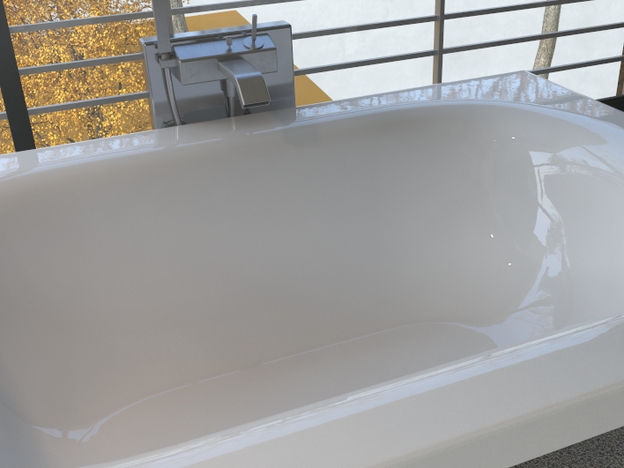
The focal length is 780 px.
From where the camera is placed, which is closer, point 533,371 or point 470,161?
point 533,371

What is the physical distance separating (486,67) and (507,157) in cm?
275

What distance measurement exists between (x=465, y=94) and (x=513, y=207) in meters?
0.36

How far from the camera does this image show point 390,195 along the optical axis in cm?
211

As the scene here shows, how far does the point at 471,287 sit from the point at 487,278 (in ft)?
0.16

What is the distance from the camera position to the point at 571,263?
6.35ft

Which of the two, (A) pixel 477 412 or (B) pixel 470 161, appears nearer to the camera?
(A) pixel 477 412

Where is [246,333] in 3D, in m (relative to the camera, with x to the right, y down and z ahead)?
(-0.16, 0.25, 1.95)

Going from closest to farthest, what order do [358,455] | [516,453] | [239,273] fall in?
1. [358,455]
2. [516,453]
3. [239,273]

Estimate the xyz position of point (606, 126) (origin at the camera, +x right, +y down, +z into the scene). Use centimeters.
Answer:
(74, -27, 194)

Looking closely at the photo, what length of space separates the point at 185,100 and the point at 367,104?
0.49 metres

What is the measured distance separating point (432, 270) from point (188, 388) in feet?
2.36

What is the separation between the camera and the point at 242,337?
6.39 ft

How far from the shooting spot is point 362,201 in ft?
6.84

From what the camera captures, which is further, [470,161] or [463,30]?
[463,30]

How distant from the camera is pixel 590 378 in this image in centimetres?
107

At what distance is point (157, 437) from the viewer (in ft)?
5.59

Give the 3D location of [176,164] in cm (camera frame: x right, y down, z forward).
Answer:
(-33, -17, 192)

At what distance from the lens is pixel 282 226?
2015 mm

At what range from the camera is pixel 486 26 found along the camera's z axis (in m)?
4.56

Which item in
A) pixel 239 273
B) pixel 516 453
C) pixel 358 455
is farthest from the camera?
pixel 239 273

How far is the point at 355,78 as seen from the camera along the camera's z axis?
434 centimetres

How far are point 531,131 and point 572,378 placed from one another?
1.10 metres
